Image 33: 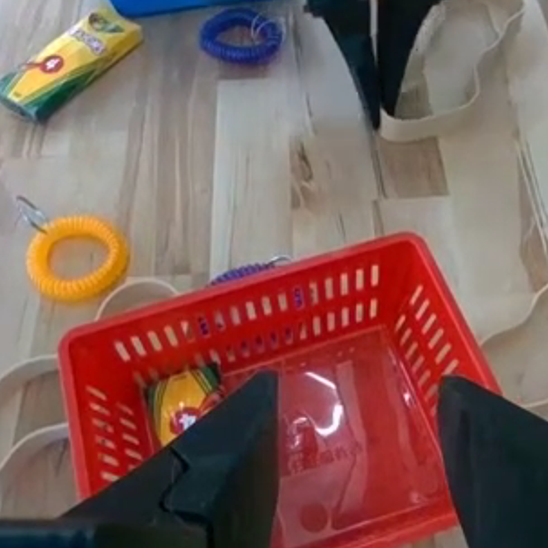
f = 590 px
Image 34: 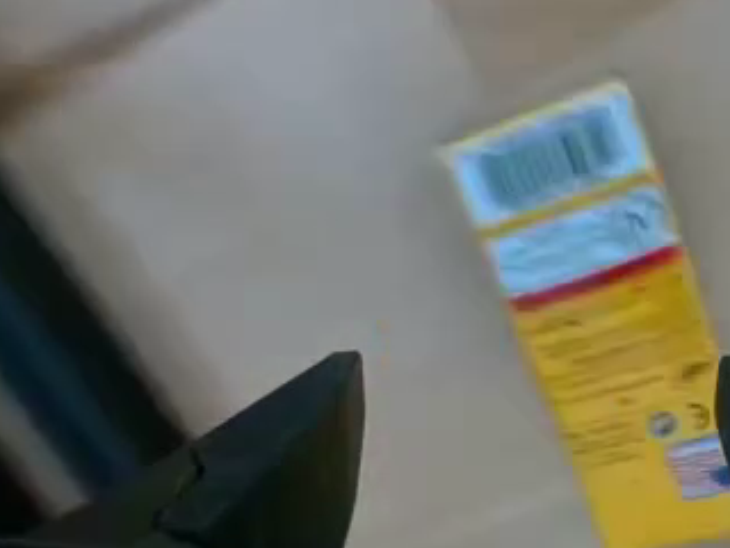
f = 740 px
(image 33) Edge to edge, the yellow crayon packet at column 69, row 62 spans 1.4 inches.
